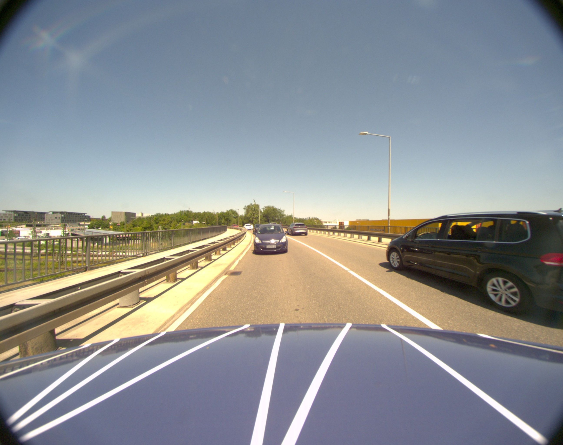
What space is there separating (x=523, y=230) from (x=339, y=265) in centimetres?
491

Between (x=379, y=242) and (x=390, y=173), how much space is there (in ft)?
23.2

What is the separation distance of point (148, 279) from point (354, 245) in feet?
40.6

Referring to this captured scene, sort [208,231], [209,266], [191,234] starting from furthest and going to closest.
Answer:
1. [208,231]
2. [191,234]
3. [209,266]

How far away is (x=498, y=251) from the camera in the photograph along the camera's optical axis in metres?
3.45

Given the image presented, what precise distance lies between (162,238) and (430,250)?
33.3 ft

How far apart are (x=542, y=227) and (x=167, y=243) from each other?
38.1ft

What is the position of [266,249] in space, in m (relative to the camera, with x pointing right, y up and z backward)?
(-0.74, -1.14, -9.25)

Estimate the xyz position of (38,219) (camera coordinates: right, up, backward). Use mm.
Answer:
(-66875, 1537, -54146)

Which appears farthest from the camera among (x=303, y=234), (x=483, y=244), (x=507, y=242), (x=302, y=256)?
(x=303, y=234)

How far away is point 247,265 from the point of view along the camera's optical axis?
25.7 ft

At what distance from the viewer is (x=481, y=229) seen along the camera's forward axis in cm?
348

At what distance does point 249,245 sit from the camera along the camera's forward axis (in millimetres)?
14469

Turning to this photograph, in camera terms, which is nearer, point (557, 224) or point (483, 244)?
point (557, 224)

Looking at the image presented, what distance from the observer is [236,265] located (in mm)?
7599

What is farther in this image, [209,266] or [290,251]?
[290,251]

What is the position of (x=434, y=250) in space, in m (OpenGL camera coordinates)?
(3.36, -0.58, -4.38)

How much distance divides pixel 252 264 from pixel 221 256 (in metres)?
1.88

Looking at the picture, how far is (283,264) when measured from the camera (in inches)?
309

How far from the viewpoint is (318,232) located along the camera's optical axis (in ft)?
93.6

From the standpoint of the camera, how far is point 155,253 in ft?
28.5

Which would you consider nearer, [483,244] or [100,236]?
[483,244]

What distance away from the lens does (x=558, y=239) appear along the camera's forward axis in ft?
8.44
